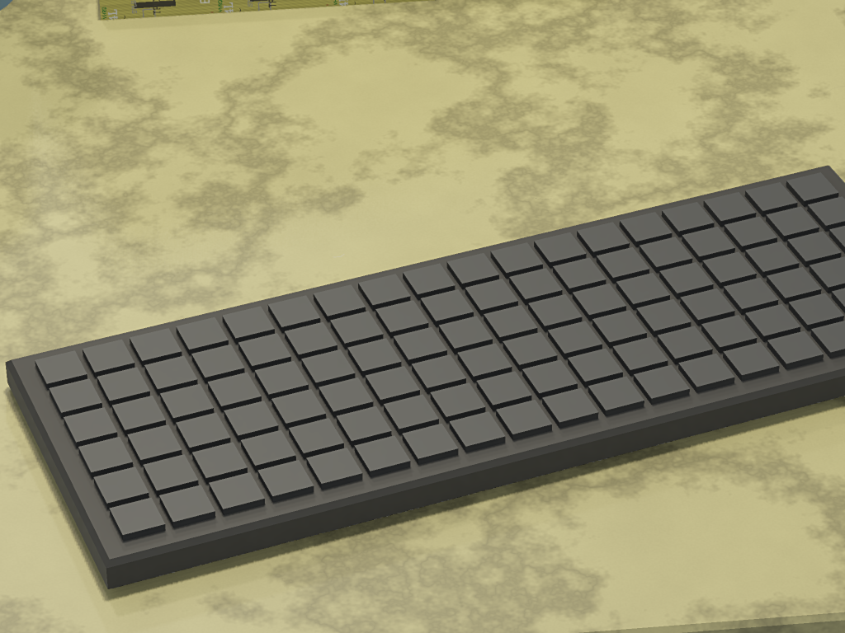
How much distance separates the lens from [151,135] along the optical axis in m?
1.377

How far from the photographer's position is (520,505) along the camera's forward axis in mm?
1177

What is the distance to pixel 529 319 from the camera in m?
1.241

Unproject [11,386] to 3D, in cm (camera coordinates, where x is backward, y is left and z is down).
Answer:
(-122.9, 15.9, 2.7)

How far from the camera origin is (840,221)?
129.4cm

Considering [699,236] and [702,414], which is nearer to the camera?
[702,414]

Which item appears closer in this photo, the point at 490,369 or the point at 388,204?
the point at 490,369

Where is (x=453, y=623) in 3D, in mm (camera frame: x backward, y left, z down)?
(-1126, -11, 109)

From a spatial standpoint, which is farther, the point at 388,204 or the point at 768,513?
the point at 388,204

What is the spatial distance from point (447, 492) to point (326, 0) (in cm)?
35.8

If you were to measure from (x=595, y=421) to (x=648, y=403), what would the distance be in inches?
0.91

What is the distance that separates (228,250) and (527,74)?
18.4cm

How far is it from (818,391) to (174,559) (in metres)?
0.260

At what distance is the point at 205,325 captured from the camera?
1239 mm

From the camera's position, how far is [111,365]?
1.218 m

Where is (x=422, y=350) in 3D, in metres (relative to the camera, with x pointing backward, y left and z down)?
(-1.225, 0.000, 0.013)

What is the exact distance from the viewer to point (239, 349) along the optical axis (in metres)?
1.230

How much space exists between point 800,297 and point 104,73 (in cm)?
34.8

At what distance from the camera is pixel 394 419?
119.1 centimetres

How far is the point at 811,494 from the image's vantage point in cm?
118.2

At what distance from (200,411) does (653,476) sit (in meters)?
0.171
